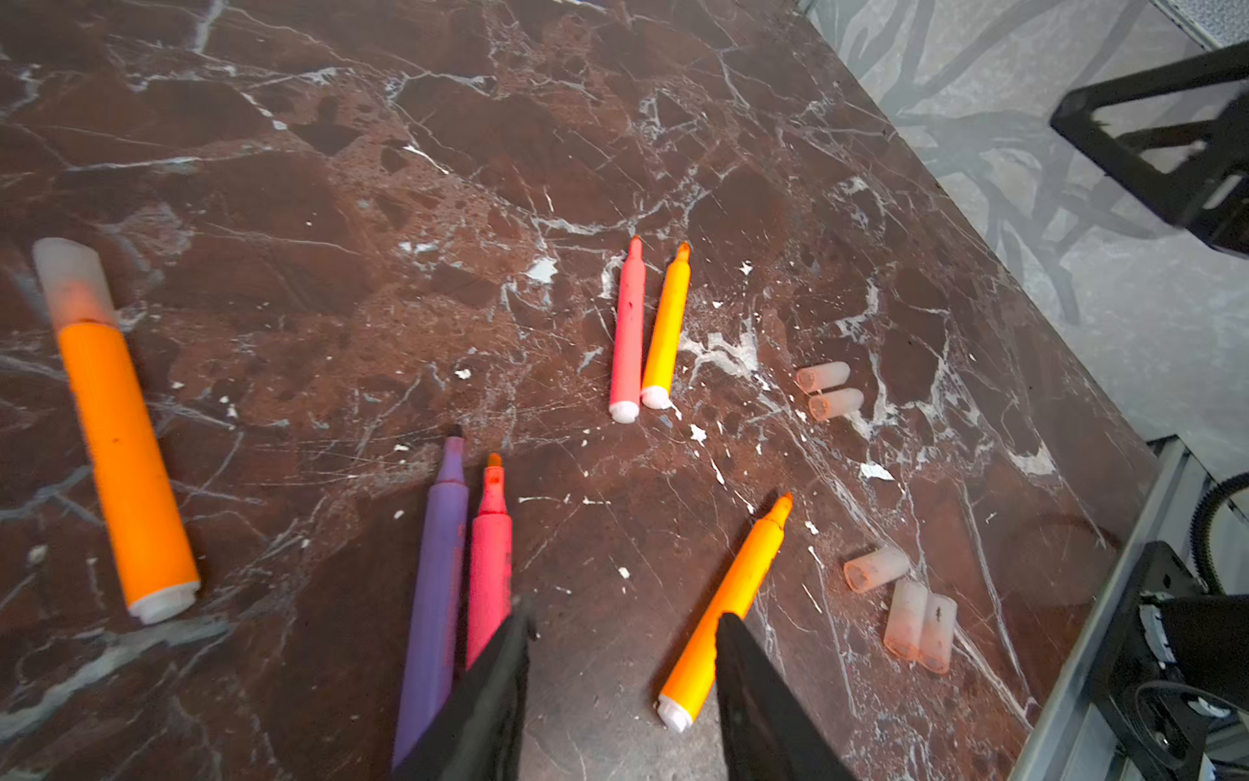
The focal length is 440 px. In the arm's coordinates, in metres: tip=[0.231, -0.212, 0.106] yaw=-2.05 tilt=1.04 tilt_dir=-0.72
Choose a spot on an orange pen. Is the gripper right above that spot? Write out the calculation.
Orange pen: at (691, 679)
Spot straight below the gripper: (527, 653)
Offset right in the image: about 0.065 m
Offset up in the image: about -0.009 m
Image right, in the arm's axes = (cos(yaw), sin(yaw)) = (cos(-2.05), sin(-2.05)) = (-0.461, -0.887)
Image up, in the arm's axes = (-sin(yaw), cos(yaw)) = (0.887, -0.461)
Move = offset right * image right + offset up * image up = 0.065 * (-0.461, -0.887) + (-0.009) * (0.887, -0.461) = (-0.038, -0.054) m
Goal = tip + move = (0.231, -0.212) + (-0.038, -0.054) = (0.193, -0.266) m
Length of the move = sqrt((-0.038)^2 + (-0.054)^2) = 0.066 m
Lined up (within 0.02 m)? 0.066 >= 0.02, so no
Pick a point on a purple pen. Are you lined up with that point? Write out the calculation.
Purple pen: at (436, 606)
Spot straight below the gripper: (527, 653)
Offset right in the image: about -0.036 m
Offset up in the image: about 0.014 m
Image right, in the arm's axes = (cos(yaw), sin(yaw)) = (cos(-2.05), sin(-2.05)) = (-0.461, -0.887)
Image up, in the arm's axes = (-sin(yaw), cos(yaw)) = (0.887, -0.461)
Move = offset right * image right + offset up * image up = -0.036 * (-0.461, -0.887) + 0.014 * (0.887, -0.461) = (0.029, 0.025) m
Goal = tip + move = (0.231, -0.212) + (0.029, 0.025) = (0.260, -0.187) m
Length of the move = sqrt(0.029^2 + 0.025^2) = 0.038 m
Lined up (within 0.02 m)? 0.038 >= 0.02, so no
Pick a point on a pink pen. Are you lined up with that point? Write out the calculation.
Pink pen: at (626, 364)
Spot straight below the gripper: (527, 653)
Offset right in the image: about 0.037 m
Offset up in the image: about 0.124 m
Image right, in the arm's axes = (cos(yaw), sin(yaw)) = (cos(-2.05), sin(-2.05)) = (-0.461, -0.887)
Image up, in the arm's axes = (-sin(yaw), cos(yaw)) = (0.887, -0.461)
Move = offset right * image right + offset up * image up = 0.037 * (-0.461, -0.887) + 0.124 * (0.887, -0.461) = (0.093, -0.090) m
Goal = tip + move = (0.231, -0.212) + (0.093, -0.090) = (0.324, -0.302) m
Length of the move = sqrt(0.093^2 + (-0.090)^2) = 0.129 m
Lined up (within 0.02 m)? 0.129 >= 0.02, so no
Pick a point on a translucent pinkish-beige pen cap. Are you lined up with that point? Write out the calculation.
Translucent pinkish-beige pen cap: at (878, 567)
Spot straight below the gripper: (527, 653)
Offset right in the image: about 0.184 m
Offset up in the image: about 0.037 m
Image right, in the arm's axes = (cos(yaw), sin(yaw)) = (cos(-2.05), sin(-2.05)) = (-0.461, -0.887)
Image up, in the arm's axes = (-sin(yaw), cos(yaw)) = (0.887, -0.461)
Move = offset right * image right + offset up * image up = 0.184 * (-0.461, -0.887) + 0.037 * (0.887, -0.461) = (-0.052, -0.180) m
Goal = tip + move = (0.231, -0.212) + (-0.052, -0.180) = (0.179, -0.392) m
Length of the move = sqrt((-0.052)^2 + (-0.180)^2) = 0.187 m
Lined up (within 0.02 m)? 0.187 >= 0.02, so no
